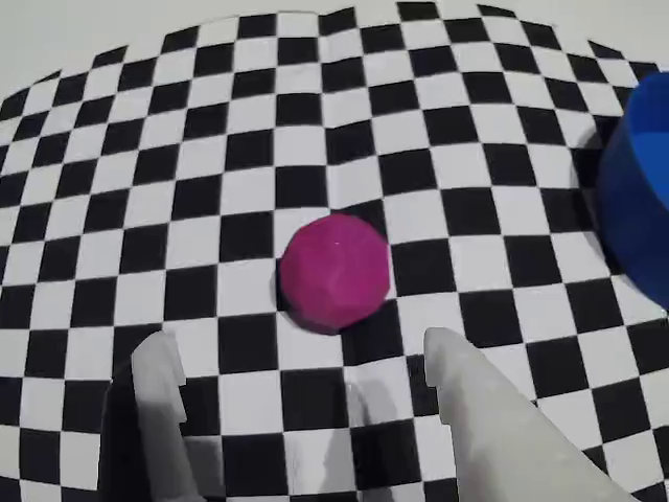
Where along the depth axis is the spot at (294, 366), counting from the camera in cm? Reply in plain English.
The spot at (294, 366) has a depth from the camera of 17.6 cm.
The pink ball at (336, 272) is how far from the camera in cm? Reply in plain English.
The photo places the pink ball at (336, 272) at a depth of 16.0 cm.
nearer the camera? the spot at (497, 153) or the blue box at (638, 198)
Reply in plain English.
Weighing the spot at (497, 153) against the blue box at (638, 198) for camera distance, the nearer is the blue box at (638, 198).
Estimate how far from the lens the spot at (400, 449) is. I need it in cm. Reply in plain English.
Relative to the camera, the spot at (400, 449) sits at a depth of 16.2 cm.
